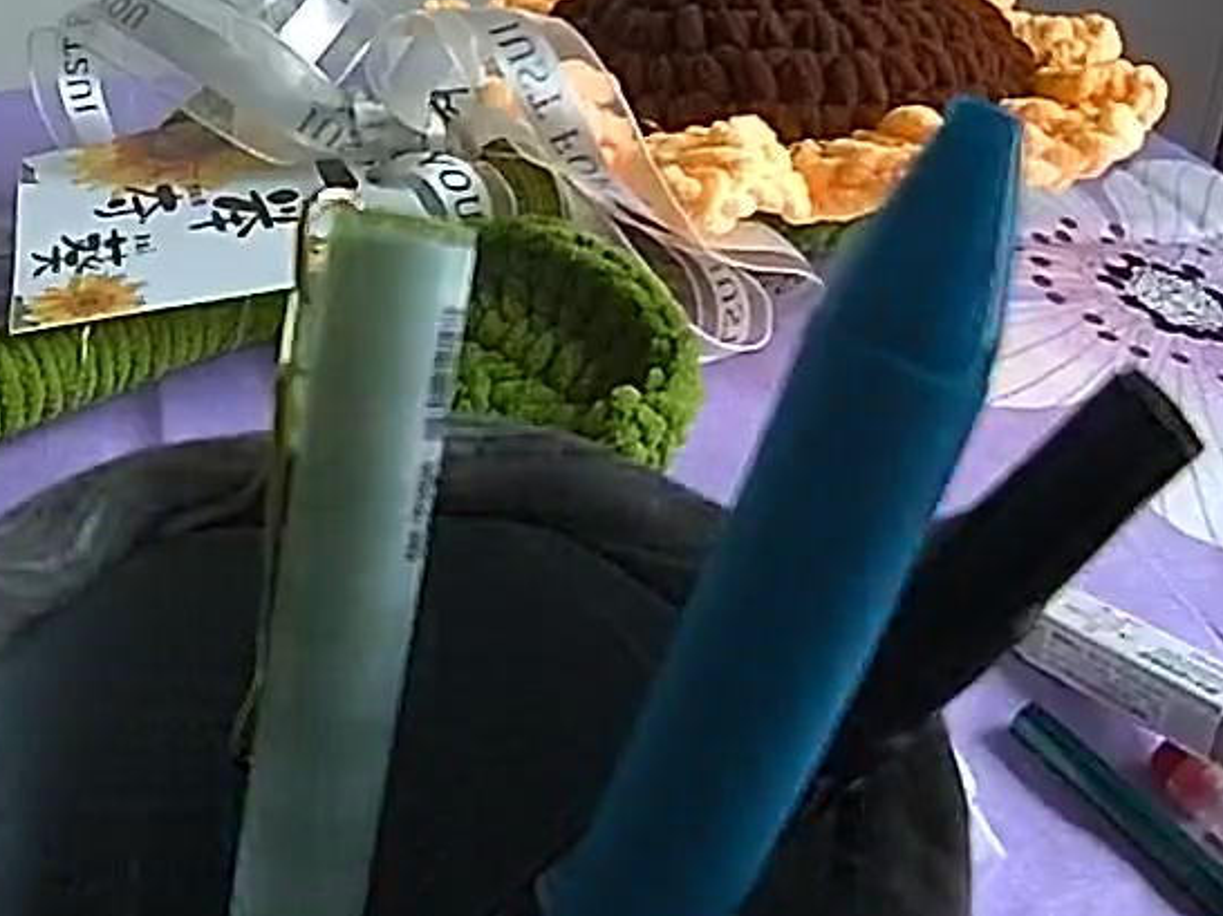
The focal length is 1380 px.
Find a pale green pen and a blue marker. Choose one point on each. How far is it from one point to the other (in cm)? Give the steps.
Pale green pen: at (346, 668), depth ≈ 9.2 cm
Blue marker: at (760, 668), depth ≈ 6.9 cm
Offset across the image ≈ 2.3 cm
Depth offset = 9.2 − 6.9 = 2.3 cm
Total distance = √(offset across the image² + depth offset²) = √(2.3² + 2.3²) = 3.3 cm
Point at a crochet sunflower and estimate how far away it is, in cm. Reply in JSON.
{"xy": [805, 41], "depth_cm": 30.9}
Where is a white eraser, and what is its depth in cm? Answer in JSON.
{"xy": [1163, 668], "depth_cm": 20.5}
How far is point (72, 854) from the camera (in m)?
0.104
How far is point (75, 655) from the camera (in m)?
0.097
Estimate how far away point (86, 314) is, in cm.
26.2
